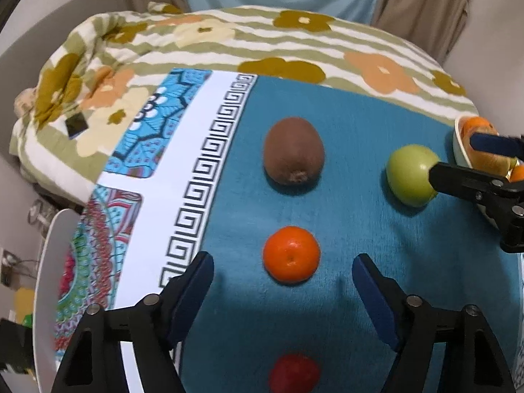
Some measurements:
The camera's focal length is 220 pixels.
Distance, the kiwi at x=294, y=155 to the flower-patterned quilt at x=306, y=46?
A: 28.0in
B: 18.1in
A: 28.0in
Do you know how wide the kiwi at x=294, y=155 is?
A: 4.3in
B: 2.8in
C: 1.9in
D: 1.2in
C: 1.9in
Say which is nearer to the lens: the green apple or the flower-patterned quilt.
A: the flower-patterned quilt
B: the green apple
B: the green apple
